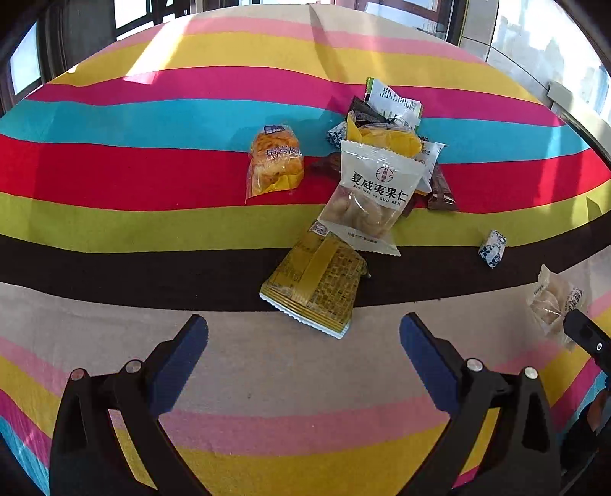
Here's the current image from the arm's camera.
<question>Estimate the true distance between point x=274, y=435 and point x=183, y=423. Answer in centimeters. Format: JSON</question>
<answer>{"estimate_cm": 5}</answer>
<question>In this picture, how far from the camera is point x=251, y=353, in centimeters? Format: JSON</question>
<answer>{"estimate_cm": 12}</answer>
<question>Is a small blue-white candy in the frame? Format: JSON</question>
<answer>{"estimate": true}</answer>
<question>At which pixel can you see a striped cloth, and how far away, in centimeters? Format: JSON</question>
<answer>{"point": [153, 171], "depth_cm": 17}</answer>
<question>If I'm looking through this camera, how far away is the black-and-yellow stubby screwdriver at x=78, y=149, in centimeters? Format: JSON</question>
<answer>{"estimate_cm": null}</answer>
